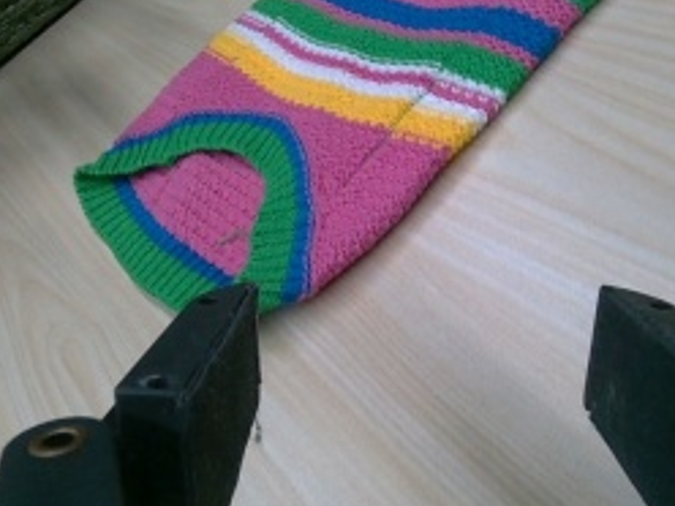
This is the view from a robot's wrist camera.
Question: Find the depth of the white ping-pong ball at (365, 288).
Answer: I can't see the white ping-pong ball here.

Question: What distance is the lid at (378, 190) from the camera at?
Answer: The camera can't see the lid from here.

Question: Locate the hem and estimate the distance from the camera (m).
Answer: (200, 210), 0.247 m

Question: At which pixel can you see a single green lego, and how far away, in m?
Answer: This photo doesn't show any single green lego.

